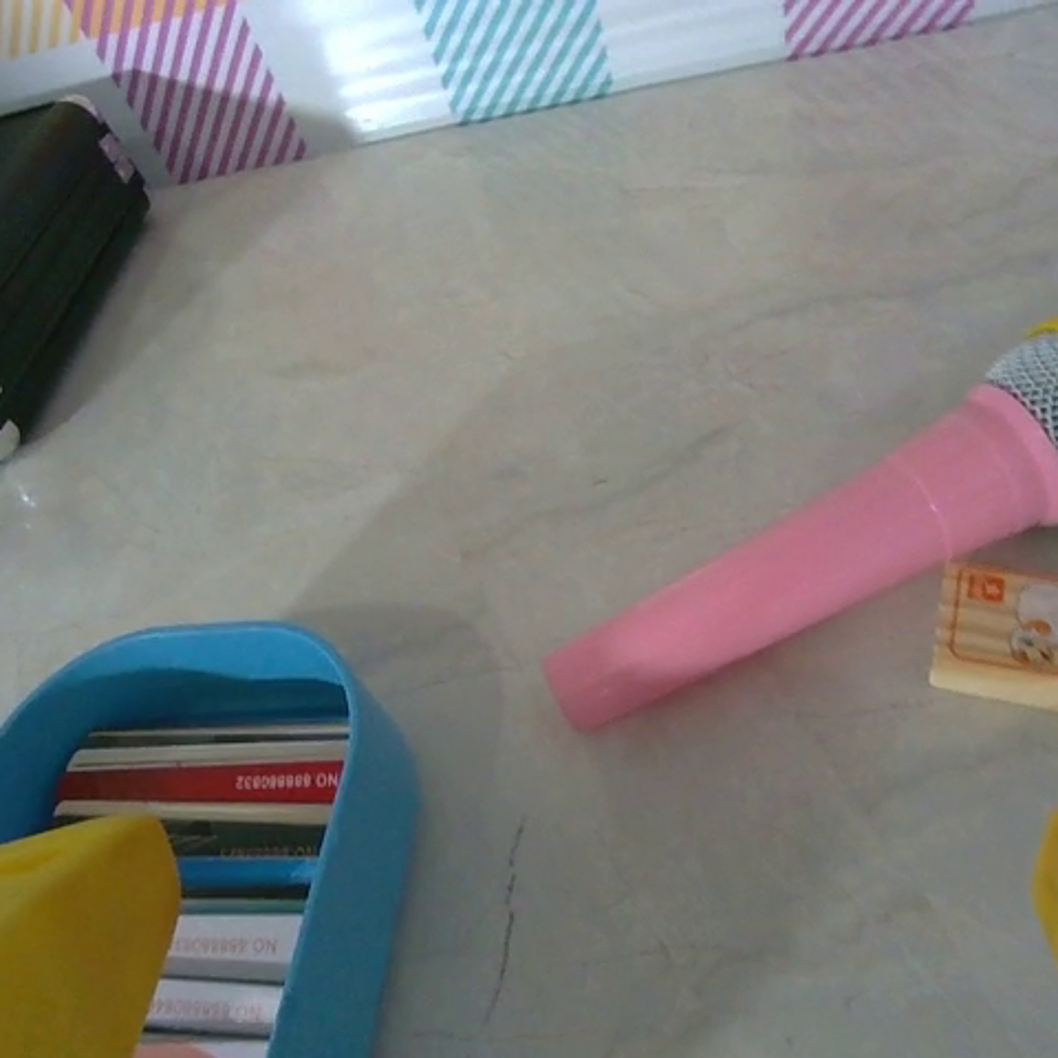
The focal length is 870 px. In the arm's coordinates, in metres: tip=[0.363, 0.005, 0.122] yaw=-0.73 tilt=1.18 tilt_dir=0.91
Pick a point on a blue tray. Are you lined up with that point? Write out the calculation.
Blue tray: pixel (206, 673)
Where the gripper would land if lowered vertically: (697, 1056)
Gap right in the image ~ -0.122 m
Gap up in the image ~ 0.088 m
Image right, in the arm's axes = (cos(yaw), sin(yaw)) = (cos(-0.73), sin(-0.73)) = (0.745, -0.667)
Image up, in the arm's axes = (-sin(yaw), cos(yaw)) = (0.667, 0.745)
Move = gap right * image right + gap up * image up = -0.122 * (0.745, -0.667) + 0.088 * (0.667, 0.745) = (-0.032, 0.147) m
Goal = tip + move = (0.363, 0.005) + (-0.032, 0.147) = (0.331, 0.152) m
Length of the move = sqrt((-0.032)**2 + 0.147**2) = 0.150 m
Lined up (within 0.02 m)? 0.150 >= 0.02, so no
